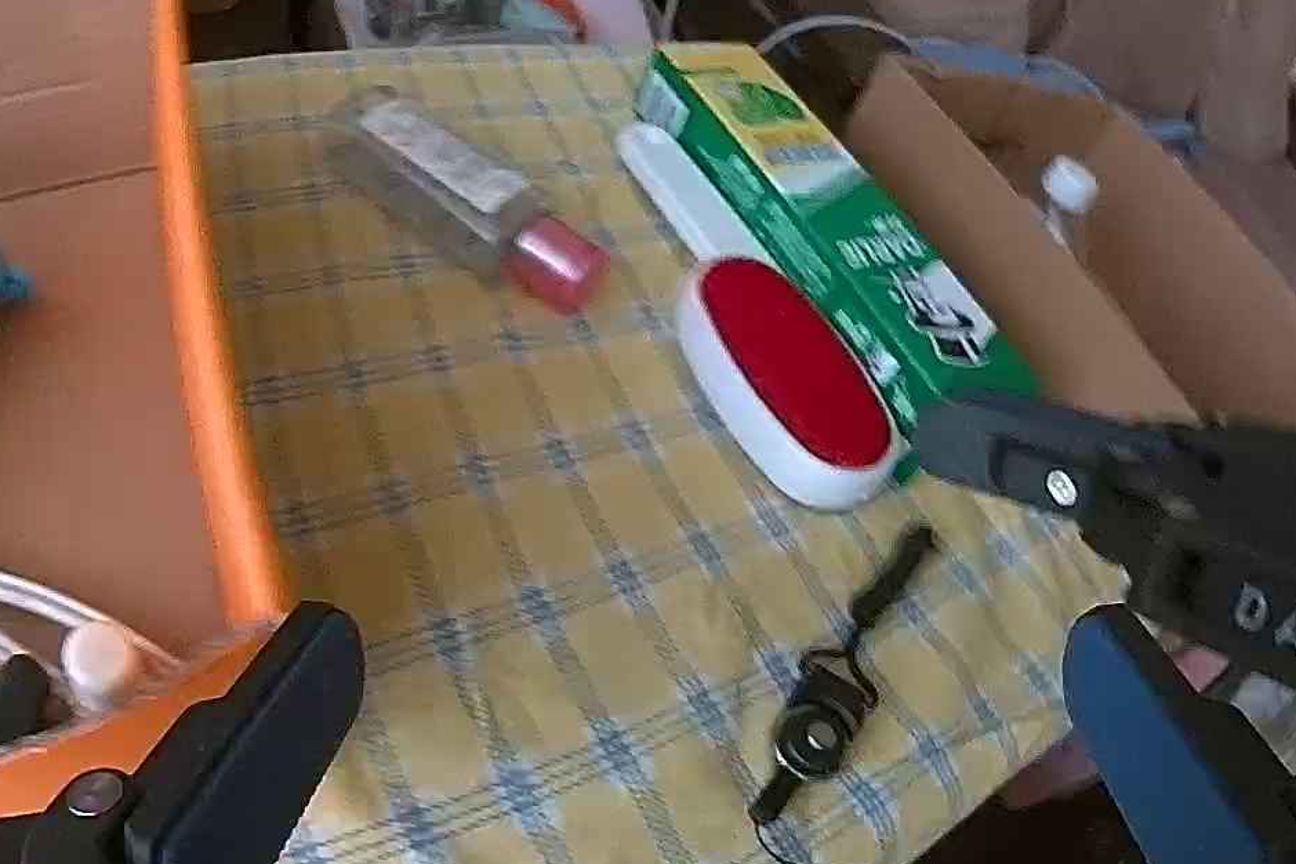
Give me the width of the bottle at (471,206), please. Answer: Approximately 3.8 centimetres.
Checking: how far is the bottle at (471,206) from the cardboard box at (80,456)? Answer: Approximately 16.0 centimetres.
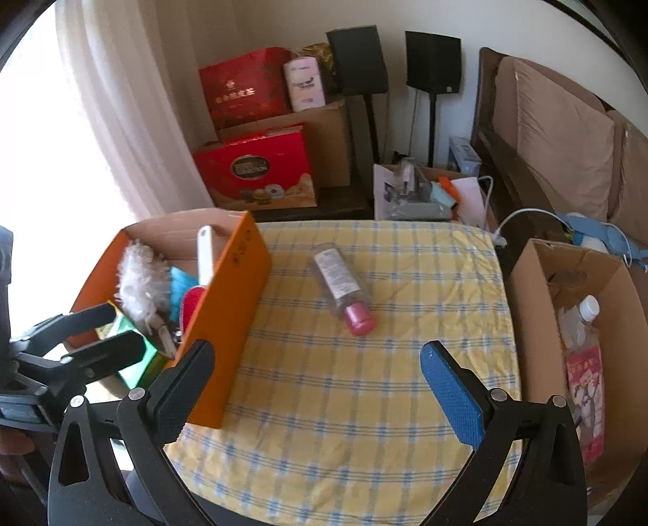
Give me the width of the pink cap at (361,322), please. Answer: Approximately 2.7 centimetres.
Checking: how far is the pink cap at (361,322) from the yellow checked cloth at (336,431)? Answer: Approximately 11.4 centimetres.
